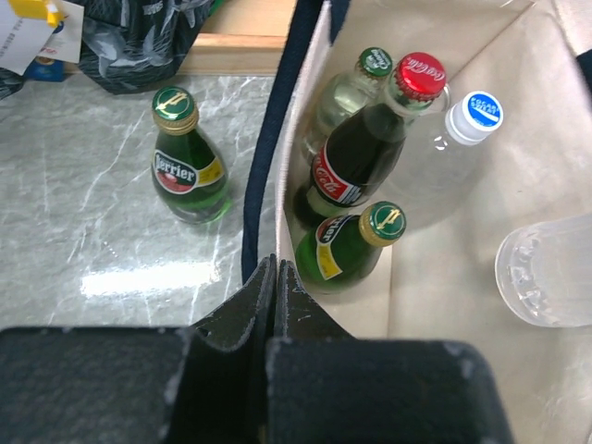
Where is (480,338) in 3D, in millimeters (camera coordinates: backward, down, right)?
(-273, 87, 141)

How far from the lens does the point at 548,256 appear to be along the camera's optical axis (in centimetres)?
22.8

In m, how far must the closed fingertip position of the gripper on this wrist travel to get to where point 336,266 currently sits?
0.144

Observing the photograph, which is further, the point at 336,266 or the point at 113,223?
the point at 113,223

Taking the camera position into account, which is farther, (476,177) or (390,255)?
(390,255)

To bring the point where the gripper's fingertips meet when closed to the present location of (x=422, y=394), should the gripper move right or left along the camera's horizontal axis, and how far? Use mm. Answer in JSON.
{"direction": "right", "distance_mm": 17}

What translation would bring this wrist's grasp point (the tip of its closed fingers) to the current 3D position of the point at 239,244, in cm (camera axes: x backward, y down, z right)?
(-24.6, 0.4, -5.5)

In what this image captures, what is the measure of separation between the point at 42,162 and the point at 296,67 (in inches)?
13.30

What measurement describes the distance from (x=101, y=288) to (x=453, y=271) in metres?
0.340

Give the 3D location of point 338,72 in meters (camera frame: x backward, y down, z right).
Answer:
(-0.314, -0.132, 0.038)

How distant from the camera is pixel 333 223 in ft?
0.927

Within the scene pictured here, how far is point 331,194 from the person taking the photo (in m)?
0.297

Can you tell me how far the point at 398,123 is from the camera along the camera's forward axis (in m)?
0.217

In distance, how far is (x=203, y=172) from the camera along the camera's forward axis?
0.937 feet

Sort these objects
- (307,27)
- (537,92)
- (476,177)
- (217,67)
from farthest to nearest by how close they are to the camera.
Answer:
(217,67), (476,177), (537,92), (307,27)

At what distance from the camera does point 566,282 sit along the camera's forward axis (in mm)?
212

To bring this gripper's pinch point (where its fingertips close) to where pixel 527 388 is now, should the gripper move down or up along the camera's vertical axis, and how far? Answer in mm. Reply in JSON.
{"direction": "down", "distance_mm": 82}

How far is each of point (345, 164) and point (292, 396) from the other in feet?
0.799

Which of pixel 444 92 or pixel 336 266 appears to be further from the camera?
pixel 444 92

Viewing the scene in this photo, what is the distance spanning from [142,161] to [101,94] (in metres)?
0.096

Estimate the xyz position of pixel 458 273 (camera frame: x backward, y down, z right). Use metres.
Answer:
(-0.318, 0.043, 0.145)

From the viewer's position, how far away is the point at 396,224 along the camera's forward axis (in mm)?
225

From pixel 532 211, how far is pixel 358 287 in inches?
7.65

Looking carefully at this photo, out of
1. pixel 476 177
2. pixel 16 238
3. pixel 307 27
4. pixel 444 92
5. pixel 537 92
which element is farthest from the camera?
pixel 16 238

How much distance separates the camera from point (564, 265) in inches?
8.48

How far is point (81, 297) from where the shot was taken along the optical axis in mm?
356

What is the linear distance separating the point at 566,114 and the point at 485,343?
0.545 ft
